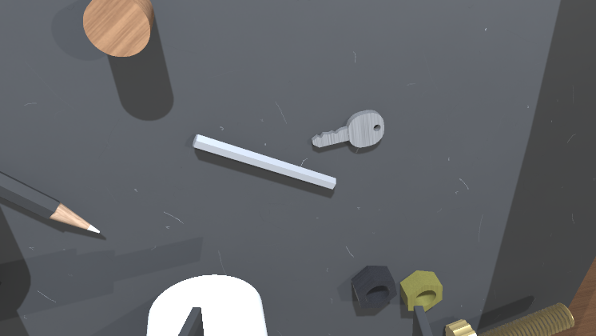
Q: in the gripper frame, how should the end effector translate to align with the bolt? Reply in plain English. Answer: It needs 14.4 cm right and 11.9 cm down.
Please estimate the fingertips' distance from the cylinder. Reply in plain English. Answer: Something like 12.6 cm.
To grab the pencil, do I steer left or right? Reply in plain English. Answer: Left, I think.
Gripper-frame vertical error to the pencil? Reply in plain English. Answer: Offset is 2.9 cm up.
